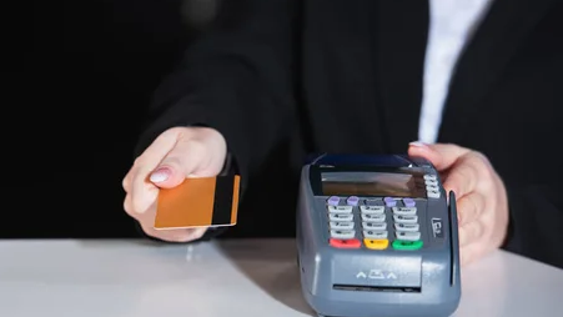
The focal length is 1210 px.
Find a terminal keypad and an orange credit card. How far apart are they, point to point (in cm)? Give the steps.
Terminal keypad: pixel (373, 224), depth ≈ 85.2 cm
Orange credit card: pixel (199, 204), depth ≈ 91.1 cm
Difference across the image ≈ 12.3 cm
Depth difference = 91.1 - 85.2 = 5.9 cm
Distance = sqrt(difference across the image^2 + depth difference^2) = sqrt(12.3^2 + 5.9^2) = 13.6 cm
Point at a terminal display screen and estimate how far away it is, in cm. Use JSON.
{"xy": [372, 184], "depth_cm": 89.6}
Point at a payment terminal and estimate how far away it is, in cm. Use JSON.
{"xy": [377, 238], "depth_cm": 83.9}
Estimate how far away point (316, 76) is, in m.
1.194
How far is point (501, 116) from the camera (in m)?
1.133
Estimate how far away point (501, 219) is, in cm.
99.9
